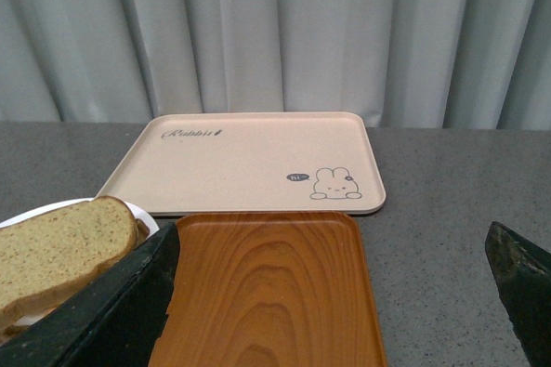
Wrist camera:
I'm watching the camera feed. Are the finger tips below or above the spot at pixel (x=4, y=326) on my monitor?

Above

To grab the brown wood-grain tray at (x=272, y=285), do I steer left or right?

Left

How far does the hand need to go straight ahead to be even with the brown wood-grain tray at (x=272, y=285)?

~175 mm

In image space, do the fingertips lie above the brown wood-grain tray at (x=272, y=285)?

Yes

